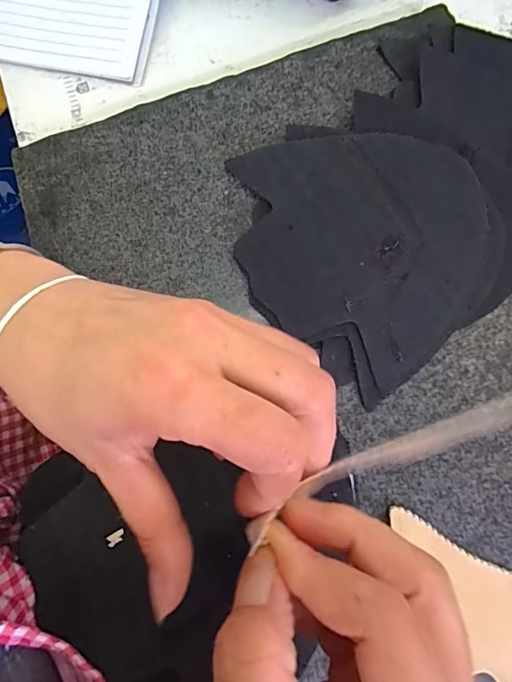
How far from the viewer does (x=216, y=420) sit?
13.9cm

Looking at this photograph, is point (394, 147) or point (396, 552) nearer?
point (396, 552)

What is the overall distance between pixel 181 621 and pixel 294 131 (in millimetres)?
320

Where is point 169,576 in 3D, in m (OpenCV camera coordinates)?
(-0.033, 0.083, 0.174)

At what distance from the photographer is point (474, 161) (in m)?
0.310

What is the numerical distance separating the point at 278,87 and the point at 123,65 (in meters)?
0.133

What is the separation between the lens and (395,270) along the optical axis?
30.6 cm

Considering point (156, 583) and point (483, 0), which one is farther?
point (483, 0)

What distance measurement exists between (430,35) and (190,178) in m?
0.226

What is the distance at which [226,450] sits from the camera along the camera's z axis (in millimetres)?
142

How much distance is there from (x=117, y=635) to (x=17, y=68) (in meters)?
0.418

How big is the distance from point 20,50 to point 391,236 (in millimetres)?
348

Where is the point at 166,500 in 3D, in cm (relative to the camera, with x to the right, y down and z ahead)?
(-3.5, 5.8, 17.5)

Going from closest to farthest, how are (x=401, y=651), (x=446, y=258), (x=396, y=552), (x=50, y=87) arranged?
(x=401, y=651) < (x=396, y=552) < (x=446, y=258) < (x=50, y=87)

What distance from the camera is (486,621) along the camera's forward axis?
0.288 m

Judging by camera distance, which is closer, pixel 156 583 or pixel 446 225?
pixel 156 583

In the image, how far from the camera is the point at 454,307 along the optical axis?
1.005ft

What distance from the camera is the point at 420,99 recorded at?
325 millimetres

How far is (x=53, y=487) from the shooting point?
248mm

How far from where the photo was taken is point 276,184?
1.029 ft

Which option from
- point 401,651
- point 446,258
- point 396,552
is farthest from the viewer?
point 446,258

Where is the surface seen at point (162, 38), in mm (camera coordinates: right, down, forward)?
(-84, -270, 351)

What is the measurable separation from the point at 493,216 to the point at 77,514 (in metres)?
0.317
